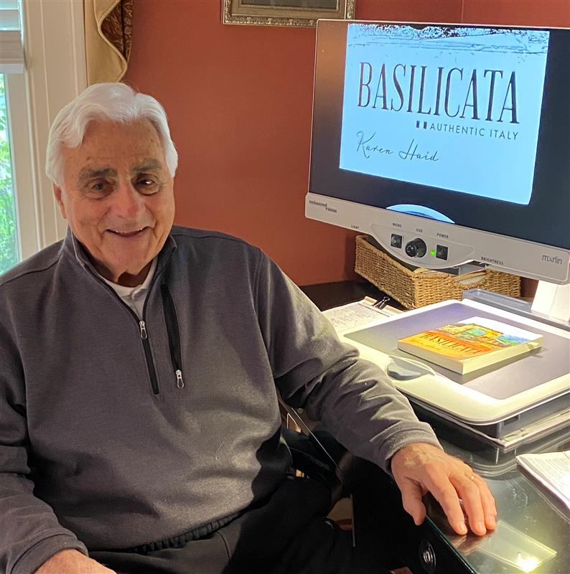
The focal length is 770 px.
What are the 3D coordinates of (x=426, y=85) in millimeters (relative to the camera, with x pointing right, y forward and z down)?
(287, 1553, -407)

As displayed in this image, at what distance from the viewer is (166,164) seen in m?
1.42

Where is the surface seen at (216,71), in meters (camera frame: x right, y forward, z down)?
(-0.19, 2.18, -0.61)

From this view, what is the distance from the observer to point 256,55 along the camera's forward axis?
7.26ft

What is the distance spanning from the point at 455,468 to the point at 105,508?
22.6 inches

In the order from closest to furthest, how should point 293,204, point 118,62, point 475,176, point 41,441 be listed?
point 41,441, point 475,176, point 118,62, point 293,204

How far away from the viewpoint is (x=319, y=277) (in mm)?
2508

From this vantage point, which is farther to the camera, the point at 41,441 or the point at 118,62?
the point at 118,62

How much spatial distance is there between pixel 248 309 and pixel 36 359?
1.26 feet

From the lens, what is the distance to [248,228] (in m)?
2.36

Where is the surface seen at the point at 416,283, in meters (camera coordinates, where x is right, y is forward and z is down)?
(0.33, 1.96, -0.01)

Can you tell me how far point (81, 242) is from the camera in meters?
1.38

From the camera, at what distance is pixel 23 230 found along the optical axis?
213 centimetres

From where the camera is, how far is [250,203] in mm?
2344

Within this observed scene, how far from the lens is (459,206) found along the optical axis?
5.05 feet

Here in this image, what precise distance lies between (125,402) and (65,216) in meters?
0.37

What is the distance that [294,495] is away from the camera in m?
1.42

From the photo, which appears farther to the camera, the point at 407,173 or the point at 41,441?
the point at 407,173

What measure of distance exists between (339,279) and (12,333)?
1.42 m

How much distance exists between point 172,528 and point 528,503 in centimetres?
58

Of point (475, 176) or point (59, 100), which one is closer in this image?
point (475, 176)

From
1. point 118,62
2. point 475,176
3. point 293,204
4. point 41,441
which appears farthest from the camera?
point 293,204

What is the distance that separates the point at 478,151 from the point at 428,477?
65 centimetres
